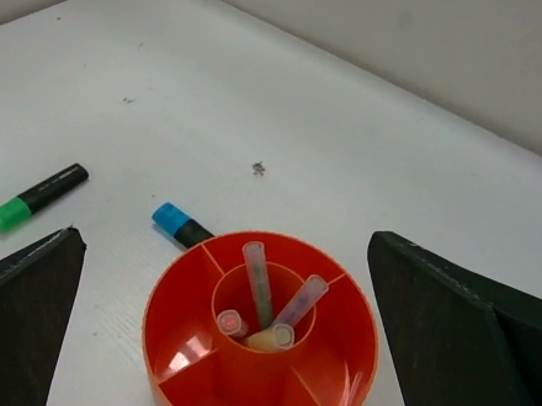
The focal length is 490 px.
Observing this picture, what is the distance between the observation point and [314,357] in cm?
38.0

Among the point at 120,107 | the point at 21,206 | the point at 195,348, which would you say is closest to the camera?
the point at 195,348

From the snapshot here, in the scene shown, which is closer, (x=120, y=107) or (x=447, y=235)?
(x=447, y=235)

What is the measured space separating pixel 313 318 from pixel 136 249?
0.716 feet

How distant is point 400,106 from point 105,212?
0.40 meters

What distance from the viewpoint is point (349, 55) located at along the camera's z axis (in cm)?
70.7

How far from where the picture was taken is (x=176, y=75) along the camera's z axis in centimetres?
64.1

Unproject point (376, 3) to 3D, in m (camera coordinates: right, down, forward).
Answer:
(0.137, -0.261, 0.632)

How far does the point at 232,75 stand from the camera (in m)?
0.65

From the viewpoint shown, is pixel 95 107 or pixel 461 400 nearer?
pixel 461 400

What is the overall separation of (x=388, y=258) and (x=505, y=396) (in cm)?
5.7

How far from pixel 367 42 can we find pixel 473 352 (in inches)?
25.28

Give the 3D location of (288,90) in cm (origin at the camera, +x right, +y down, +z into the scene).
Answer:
(2.3, -15.0, 64.4)

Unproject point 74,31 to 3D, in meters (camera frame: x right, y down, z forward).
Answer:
(-0.296, -0.260, 0.693)

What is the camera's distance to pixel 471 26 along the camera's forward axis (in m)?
0.57

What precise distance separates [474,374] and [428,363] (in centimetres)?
2.1

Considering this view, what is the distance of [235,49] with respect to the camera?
0.70 metres

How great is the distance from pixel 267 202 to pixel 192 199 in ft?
0.26

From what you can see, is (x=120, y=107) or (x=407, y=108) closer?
(x=120, y=107)

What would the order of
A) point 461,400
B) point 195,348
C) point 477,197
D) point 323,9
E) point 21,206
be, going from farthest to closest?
point 323,9
point 477,197
point 21,206
point 195,348
point 461,400

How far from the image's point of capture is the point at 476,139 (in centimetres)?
61.3

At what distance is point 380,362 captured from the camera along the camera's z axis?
1.331 feet

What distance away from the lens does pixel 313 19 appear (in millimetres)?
708
